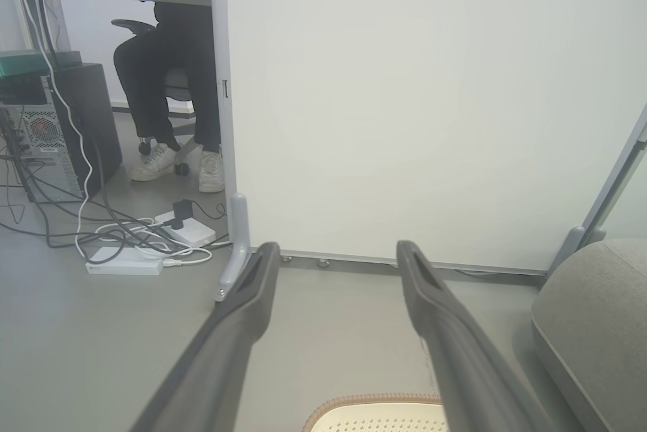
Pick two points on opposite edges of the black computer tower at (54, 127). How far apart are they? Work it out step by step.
Physical span ≈ 44.9 cm
Edges: (43, 72), (71, 201)
Span in pixels = √((71 − 43)² + (201 − 72)²) = 132 px
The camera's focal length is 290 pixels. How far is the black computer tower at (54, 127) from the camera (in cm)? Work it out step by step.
Distance from the camera = focal length × physical span ÷ span in pixels = 290 × 44.9 ÷ 132 = 98.6 cm
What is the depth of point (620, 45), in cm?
58.5
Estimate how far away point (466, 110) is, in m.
0.651
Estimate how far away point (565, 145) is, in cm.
69.7
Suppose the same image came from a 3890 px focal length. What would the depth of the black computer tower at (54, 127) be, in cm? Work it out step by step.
Distance from the camera = focal length × physical span ÷ span in pixels = 3890 × 44.9 ÷ 132 = 1323.2 cm
